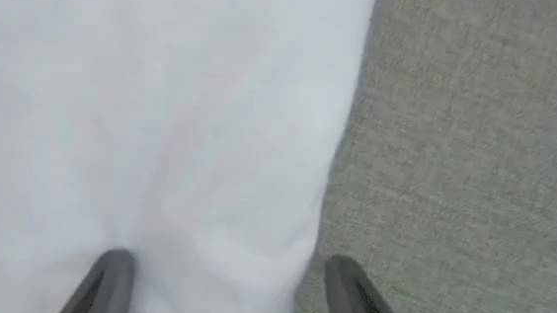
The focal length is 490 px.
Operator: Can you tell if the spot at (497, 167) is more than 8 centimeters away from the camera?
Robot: Yes
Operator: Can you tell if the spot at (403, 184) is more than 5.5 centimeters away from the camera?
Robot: Yes
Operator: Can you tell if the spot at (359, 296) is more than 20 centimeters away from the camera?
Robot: No
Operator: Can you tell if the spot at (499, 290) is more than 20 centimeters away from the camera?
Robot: No
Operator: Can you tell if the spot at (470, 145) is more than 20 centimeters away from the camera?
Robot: No
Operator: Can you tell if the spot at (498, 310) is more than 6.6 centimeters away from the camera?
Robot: Yes
